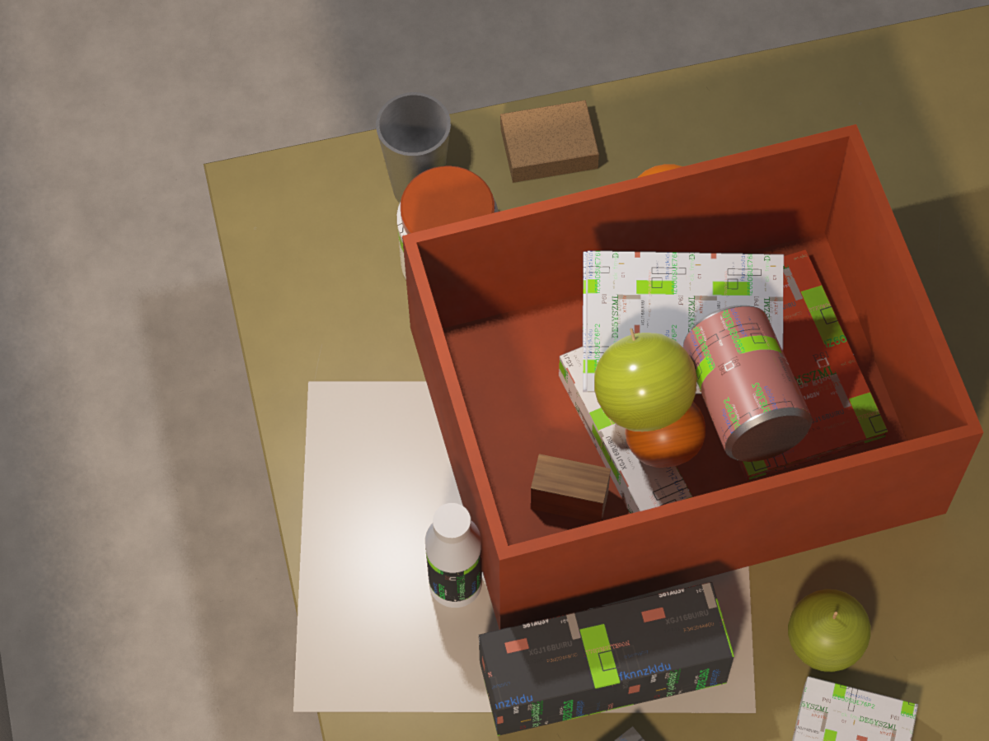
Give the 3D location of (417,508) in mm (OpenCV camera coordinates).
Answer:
(-67, 120, 1928)

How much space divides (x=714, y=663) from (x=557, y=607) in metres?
0.145

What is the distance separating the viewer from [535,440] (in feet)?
6.403

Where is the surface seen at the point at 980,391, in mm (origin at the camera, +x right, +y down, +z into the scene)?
(431, 19, 1974)

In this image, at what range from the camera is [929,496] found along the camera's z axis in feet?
6.133

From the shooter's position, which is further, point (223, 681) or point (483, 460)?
point (223, 681)

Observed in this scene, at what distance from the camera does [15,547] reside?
8.483ft

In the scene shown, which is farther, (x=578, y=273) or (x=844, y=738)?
(x=578, y=273)

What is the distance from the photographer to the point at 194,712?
8.192 feet

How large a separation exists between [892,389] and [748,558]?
0.682 feet

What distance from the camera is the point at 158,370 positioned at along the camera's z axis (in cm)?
268.4

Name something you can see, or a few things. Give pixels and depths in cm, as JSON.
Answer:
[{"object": "box", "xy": [605, 658], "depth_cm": 179.3}]

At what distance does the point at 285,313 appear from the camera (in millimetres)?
2012

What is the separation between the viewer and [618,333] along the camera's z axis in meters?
1.848

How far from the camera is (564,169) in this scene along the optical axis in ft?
6.776

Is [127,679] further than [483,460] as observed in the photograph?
Yes

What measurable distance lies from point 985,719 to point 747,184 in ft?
1.619

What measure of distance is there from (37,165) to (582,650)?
4.264 feet
